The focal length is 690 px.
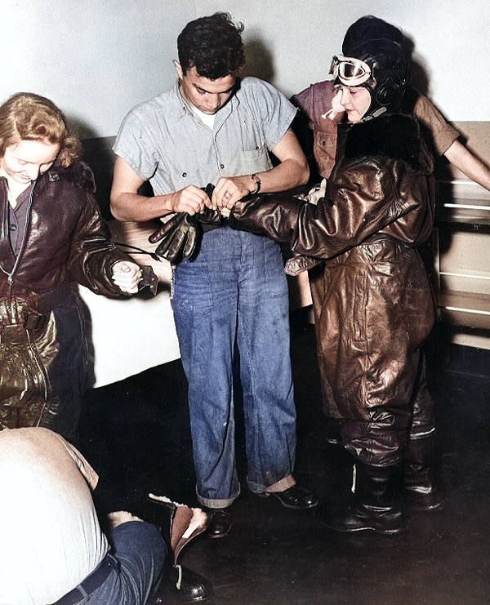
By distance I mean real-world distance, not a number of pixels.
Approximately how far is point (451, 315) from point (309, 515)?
6.53 ft

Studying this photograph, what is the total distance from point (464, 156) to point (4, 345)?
233 cm

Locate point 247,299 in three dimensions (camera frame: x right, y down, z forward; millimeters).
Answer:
(12, -14, 2969)

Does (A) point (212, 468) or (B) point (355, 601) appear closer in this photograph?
(B) point (355, 601)

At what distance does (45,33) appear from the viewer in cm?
354

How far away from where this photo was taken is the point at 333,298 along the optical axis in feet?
9.50

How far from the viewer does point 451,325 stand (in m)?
4.62

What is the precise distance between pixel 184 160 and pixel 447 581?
6.48 feet

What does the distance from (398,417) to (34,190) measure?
1.72m

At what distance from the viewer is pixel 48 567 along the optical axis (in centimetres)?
174

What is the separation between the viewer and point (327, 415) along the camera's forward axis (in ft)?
10.5

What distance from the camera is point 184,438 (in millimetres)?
3973

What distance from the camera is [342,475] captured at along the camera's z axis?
137 inches

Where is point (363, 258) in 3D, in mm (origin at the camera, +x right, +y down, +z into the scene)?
(477, -177, 2773)

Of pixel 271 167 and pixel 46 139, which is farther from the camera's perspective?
pixel 271 167

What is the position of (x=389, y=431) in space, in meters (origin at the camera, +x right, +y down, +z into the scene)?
(0.60, 0.54, 2.89)

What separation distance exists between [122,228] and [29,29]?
1.09 m

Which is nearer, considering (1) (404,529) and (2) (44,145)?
(2) (44,145)

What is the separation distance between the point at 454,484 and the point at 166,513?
4.57 ft

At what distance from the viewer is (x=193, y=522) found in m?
2.80

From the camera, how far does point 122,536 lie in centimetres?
219
